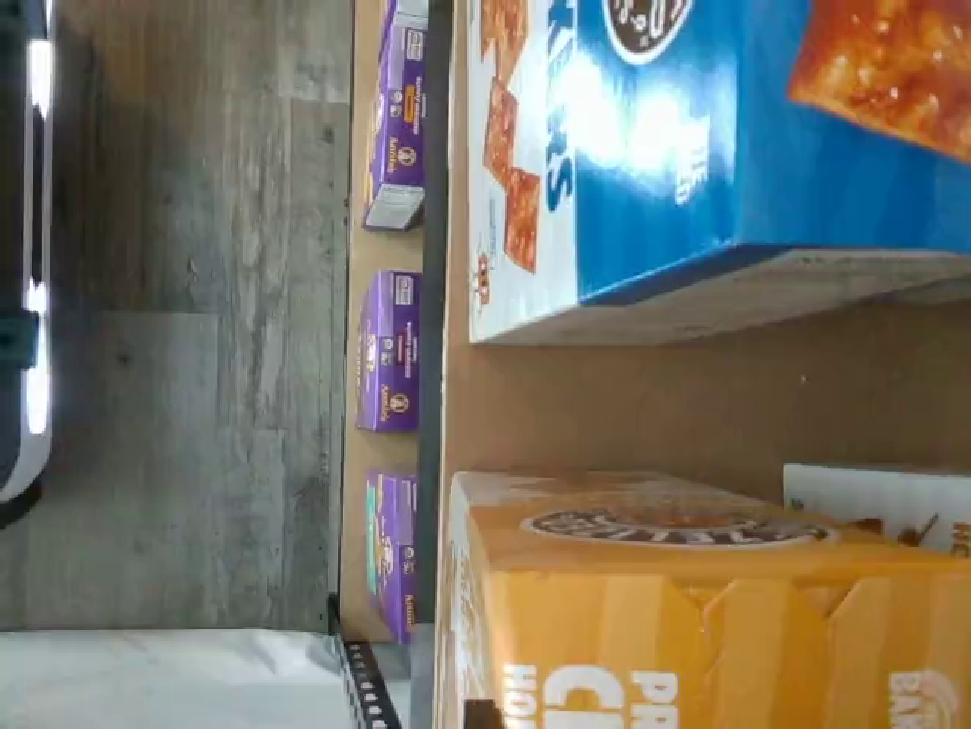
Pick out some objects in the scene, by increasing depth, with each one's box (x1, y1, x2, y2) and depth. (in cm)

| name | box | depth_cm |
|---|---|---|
| blue cracker box | [467, 0, 971, 343] | 17.6 |
| white box | [784, 465, 971, 557] | 27.8 |
| purple snack box | [355, 270, 420, 433] | 78.7 |
| purple snack box | [364, 26, 426, 231] | 80.1 |
| purple snack box | [367, 471, 417, 644] | 80.6 |

